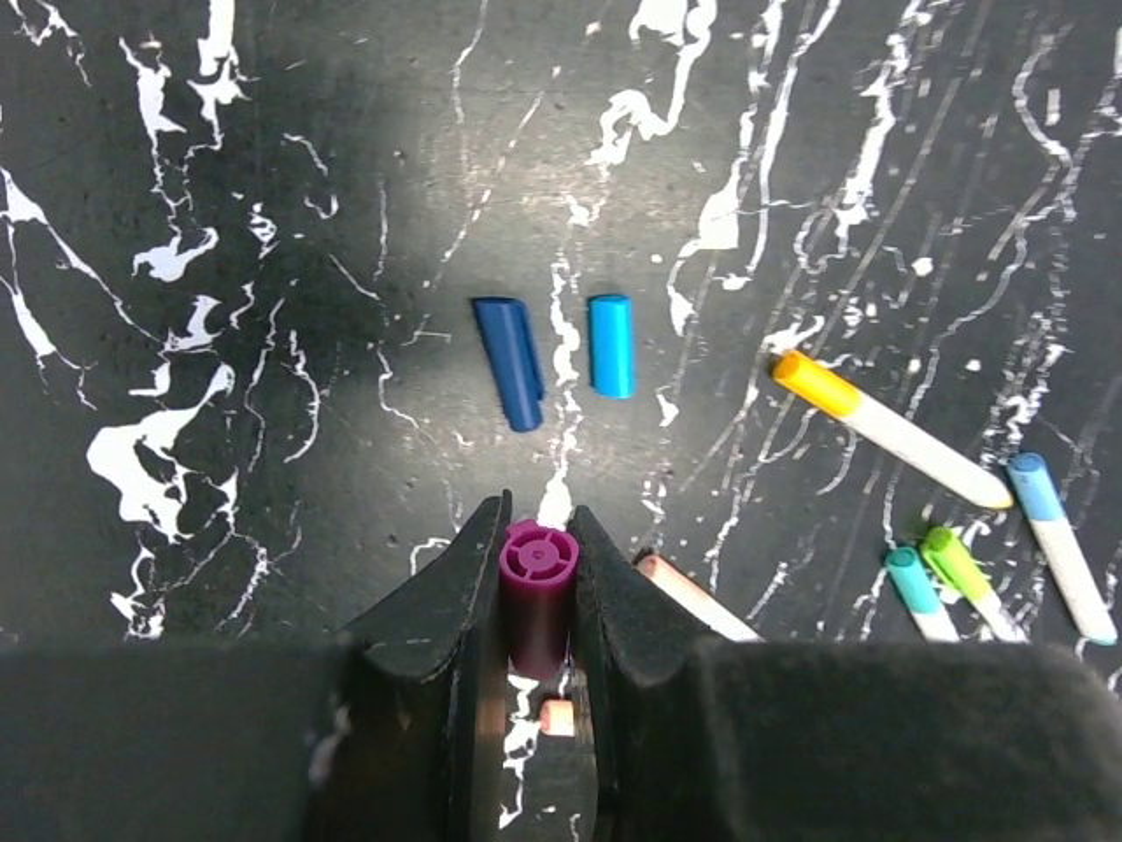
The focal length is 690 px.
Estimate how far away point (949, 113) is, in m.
0.218
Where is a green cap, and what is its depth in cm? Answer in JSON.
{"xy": [949, 556], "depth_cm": 27.3}
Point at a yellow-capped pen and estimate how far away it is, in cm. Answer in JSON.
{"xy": [816, 385], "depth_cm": 23.1}
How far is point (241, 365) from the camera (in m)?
0.194
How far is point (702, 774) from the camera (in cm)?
3.5
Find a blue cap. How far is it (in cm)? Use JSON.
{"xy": [504, 316], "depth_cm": 19.7}
